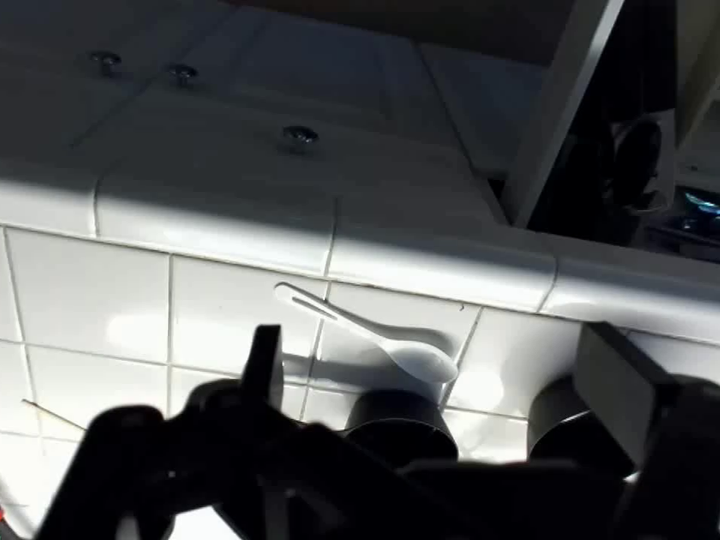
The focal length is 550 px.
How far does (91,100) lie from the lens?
46.6 cm

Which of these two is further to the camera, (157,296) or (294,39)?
(294,39)

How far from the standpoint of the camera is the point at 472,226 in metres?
0.40

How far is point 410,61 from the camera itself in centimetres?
91.4

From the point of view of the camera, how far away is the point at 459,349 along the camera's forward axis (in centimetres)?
42.2

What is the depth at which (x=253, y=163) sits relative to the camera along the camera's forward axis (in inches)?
17.22

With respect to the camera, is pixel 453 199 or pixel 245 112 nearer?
pixel 453 199

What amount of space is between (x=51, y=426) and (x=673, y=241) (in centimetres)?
60.3

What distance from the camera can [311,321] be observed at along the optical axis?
404mm

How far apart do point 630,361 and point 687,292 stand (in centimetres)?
31.4

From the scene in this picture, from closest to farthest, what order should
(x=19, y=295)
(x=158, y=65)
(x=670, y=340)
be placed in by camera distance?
(x=19, y=295) < (x=670, y=340) < (x=158, y=65)

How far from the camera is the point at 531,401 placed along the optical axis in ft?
1.49

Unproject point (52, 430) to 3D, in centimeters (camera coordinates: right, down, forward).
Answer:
(-26.8, 14.0, 46.4)

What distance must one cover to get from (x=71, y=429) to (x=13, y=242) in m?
0.19

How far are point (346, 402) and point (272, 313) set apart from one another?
10.8 centimetres

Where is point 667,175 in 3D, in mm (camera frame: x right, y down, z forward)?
(266, -82, 494)

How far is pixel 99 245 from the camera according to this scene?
0.36 m

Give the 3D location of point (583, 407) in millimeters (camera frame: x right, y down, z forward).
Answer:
(157, 98, 398)

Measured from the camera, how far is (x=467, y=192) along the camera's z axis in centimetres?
49.3

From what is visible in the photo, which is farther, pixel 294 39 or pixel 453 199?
pixel 294 39

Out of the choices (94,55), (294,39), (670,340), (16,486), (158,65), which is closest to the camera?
(670,340)

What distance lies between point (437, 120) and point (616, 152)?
0.734 feet

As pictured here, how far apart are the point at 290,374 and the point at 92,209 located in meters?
0.19
